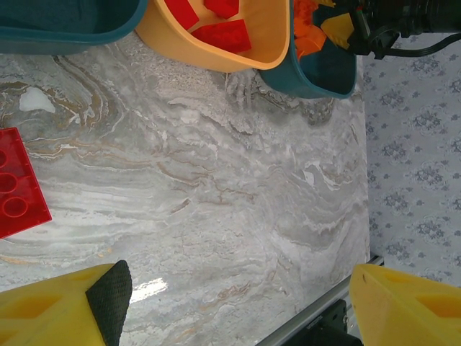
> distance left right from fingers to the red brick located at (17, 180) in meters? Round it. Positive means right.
-0.14
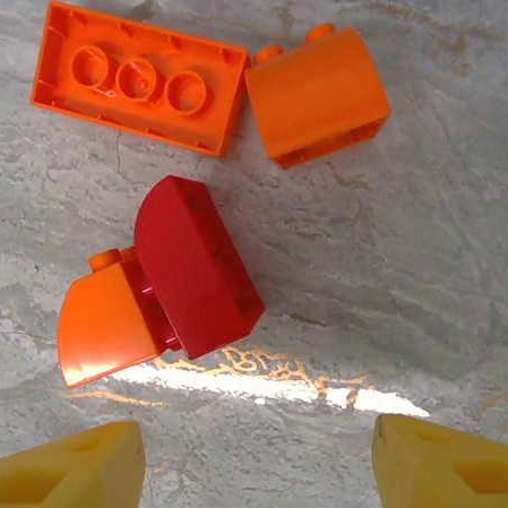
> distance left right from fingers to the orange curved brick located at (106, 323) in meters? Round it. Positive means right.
-0.04
